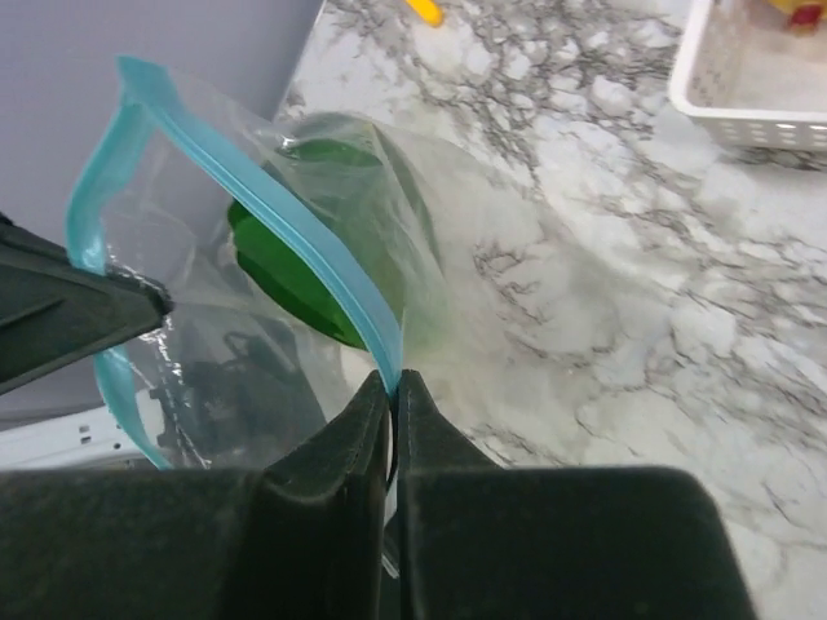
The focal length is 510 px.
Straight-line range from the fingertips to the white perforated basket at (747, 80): 33.7 centimeters.
